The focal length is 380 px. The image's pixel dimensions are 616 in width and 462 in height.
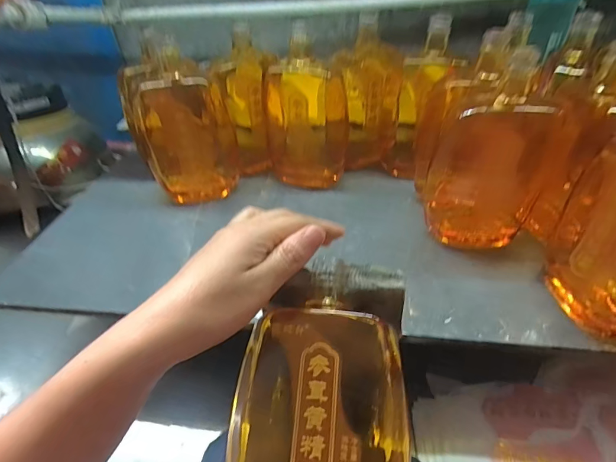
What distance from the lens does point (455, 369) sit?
1.446 feet

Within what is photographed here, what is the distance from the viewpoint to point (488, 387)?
42.3cm

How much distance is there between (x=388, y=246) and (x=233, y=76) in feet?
1.066

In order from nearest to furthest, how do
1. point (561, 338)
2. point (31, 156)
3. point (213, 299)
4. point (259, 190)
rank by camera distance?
point (213, 299), point (561, 338), point (259, 190), point (31, 156)

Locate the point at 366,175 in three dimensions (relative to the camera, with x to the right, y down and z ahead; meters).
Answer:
(0.088, -0.083, 0.573)

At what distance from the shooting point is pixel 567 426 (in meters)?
0.386

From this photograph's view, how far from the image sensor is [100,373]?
20.5 centimetres

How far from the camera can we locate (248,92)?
1.692 feet

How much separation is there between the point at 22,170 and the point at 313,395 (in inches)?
24.17

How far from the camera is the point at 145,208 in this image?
527 millimetres

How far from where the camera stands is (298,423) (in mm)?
245

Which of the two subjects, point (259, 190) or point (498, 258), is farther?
point (259, 190)

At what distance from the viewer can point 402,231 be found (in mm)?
452

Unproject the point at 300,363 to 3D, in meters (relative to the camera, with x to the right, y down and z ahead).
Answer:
(-0.005, 0.090, 0.259)

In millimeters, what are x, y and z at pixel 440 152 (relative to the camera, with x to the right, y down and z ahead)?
(141, -84, 406)

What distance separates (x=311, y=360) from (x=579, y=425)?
31.8 cm

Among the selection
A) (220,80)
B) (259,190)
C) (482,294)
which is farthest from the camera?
(259,190)

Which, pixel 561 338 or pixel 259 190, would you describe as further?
pixel 259 190

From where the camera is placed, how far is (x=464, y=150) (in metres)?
0.389

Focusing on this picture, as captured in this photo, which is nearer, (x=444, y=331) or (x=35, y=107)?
(x=444, y=331)

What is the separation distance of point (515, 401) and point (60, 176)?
84.6 cm

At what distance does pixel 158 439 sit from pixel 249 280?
11.82 inches

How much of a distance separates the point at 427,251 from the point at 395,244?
3.7 centimetres
